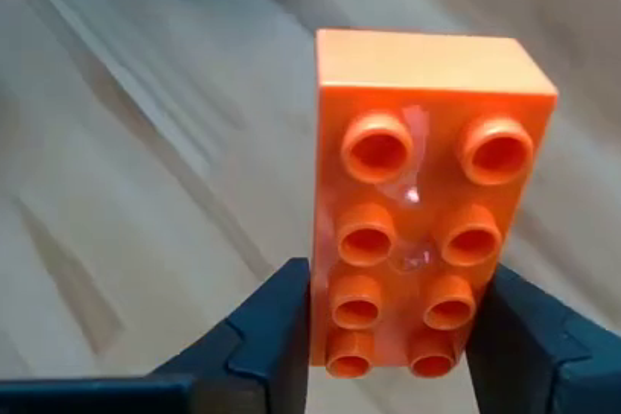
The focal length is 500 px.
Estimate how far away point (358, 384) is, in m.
0.221
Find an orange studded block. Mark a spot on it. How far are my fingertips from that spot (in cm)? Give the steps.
Where the fingertips would meet: at (382, 275), depth ≈ 10.9 cm
Orange studded block: at (439, 101), depth ≈ 6.6 cm
Ahead = object depth - fingertip depth = 6.6 - 10.9 = -4.3 cm
Right of the fingertips ≈ 0.3 cm
Down from the fingertips ≈ -3.0 cm
Straight-line distance = sqrt(ahead^2 + right^2 + down^2) = sqrt((-4.3)^2 + 0.3^2 + (-3.0)^2) = 5.3 cm
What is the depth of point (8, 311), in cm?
30.9
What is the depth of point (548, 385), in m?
0.063
